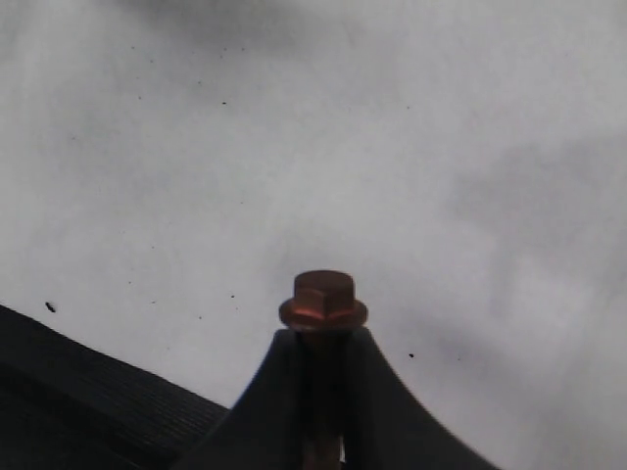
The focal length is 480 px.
Prompt: what's the real distance the bolt at (323, 299) to the surface at (288, 90)
Roughly is fine. Answer in a sentence.
Response: They're about 178 mm apart.

Prompt: Which is the more distant of the surface at (470, 29) and the bolt at (323, 299)? Answer in a sentence.
Response: It would be the surface at (470, 29).

Prompt: What depth would a depth sensor at the camera report for the surface at (288, 90)? Roughly is fine. Answer in a sentence.
Response: The surface at (288, 90) sits about 255 mm away.

Prompt: Can you tell how far the surface at (501, 289) is from the camera? Roughly is fine. Answer in a sentence.
Response: The surface at (501, 289) sits about 236 mm away.

Prompt: The surface at (506, 324): less than 530 mm from camera?
Response: Yes

Prompt: What depth would a depth sensor at the camera report for the surface at (468, 331)? Roughly is fine. Tell me briefly.
Response: Estimated at 241 mm.

Prompt: Tell me how far into the scene the surface at (549, 172) sits, measured from the camera. Roughly is fine. Tell me briefly.
Response: Approximately 227 mm.

Prompt: how far apart the surface at (506, 324) and the surface at (470, 29)
Roughly is fine. Tell me briefly.
Response: About 143 mm apart.

